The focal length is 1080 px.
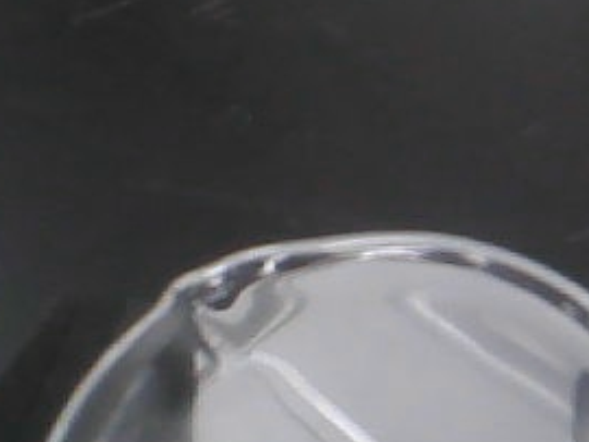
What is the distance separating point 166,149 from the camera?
1.281ft

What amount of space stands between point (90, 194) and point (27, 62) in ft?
0.331

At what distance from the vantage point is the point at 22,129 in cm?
40.8

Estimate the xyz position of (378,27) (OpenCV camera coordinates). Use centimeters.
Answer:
(3.5, -8.2, 44.9)

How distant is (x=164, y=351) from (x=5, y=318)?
0.232m

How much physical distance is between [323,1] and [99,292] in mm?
194

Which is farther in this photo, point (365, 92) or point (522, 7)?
point (522, 7)

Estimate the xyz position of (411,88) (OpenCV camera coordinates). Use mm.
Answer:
(44, -51, 409)

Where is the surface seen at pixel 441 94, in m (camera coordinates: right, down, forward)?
(0.056, -0.048, 0.403)

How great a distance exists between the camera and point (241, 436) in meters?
0.121

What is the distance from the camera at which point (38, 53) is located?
453 mm

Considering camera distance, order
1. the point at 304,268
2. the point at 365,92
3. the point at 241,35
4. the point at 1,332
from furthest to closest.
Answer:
1. the point at 241,35
2. the point at 365,92
3. the point at 1,332
4. the point at 304,268

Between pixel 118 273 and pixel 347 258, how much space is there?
0.227 m

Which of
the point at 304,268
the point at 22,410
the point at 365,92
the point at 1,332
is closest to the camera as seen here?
the point at 22,410

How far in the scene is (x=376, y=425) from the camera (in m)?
0.122

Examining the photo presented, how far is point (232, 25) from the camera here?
459 millimetres

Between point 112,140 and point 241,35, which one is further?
point 241,35

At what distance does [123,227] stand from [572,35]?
0.198 metres

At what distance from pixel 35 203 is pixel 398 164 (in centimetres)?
12.2

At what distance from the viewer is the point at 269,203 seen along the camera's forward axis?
361 mm

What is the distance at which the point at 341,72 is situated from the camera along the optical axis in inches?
16.62

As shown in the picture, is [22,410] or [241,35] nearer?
[22,410]

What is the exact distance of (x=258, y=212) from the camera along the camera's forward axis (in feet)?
1.171
